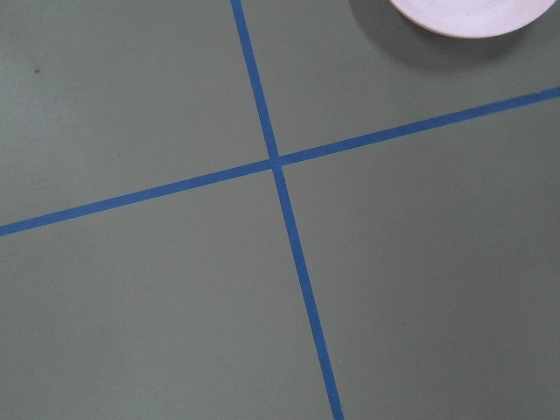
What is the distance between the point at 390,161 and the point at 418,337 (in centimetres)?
17.5

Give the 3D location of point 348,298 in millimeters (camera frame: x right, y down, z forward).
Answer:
(68, 86, 401)

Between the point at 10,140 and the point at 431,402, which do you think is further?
the point at 10,140

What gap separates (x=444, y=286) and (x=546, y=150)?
0.556 feet

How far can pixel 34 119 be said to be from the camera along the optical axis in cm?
42.0

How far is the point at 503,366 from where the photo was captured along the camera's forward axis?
1.291 feet

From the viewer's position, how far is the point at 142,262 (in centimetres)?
40.9

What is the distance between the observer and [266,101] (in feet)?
1.36

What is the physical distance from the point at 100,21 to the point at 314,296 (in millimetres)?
360

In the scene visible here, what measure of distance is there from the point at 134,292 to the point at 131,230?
0.205ft

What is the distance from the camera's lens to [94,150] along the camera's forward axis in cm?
41.6

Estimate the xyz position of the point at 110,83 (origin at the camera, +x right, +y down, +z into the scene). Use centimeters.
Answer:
(-17.5, -13.3, 41.9)

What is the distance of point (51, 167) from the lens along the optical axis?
0.42 meters

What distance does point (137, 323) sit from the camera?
0.41 metres

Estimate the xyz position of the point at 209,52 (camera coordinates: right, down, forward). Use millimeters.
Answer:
(-72, -164, 418)

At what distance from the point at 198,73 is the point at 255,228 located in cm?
16.9

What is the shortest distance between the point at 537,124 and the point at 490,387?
0.26m

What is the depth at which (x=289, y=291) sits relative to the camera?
403mm

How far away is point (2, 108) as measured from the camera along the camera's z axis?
42.2 centimetres
